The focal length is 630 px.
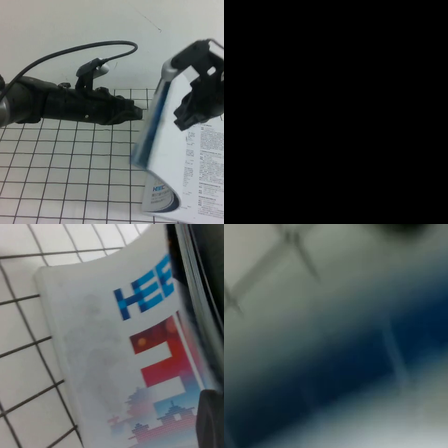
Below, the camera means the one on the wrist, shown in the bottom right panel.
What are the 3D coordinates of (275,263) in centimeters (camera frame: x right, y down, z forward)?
(-3.0, -3.7, 31.9)

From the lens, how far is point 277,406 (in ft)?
0.993

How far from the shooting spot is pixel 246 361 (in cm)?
30.9

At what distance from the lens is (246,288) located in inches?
12.49

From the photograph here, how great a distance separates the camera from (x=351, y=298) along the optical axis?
31.4 centimetres

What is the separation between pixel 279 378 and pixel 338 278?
0.190 feet

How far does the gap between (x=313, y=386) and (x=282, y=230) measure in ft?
0.267

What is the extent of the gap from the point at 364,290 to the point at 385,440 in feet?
0.246

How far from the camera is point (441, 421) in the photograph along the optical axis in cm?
29.5

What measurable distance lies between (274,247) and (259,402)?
0.079 metres

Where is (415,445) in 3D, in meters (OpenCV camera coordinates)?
(0.037, 0.051, 0.294)

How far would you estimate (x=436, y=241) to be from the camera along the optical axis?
31.9cm

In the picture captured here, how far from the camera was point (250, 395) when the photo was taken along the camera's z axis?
0.305m

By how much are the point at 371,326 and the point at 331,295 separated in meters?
0.025

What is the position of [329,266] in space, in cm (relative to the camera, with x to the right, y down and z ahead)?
(-0.3, -3.5, 31.8)

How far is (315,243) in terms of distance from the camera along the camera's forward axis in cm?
32.0

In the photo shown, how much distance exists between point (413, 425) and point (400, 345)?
1.56 inches

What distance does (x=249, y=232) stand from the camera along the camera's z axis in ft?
1.055
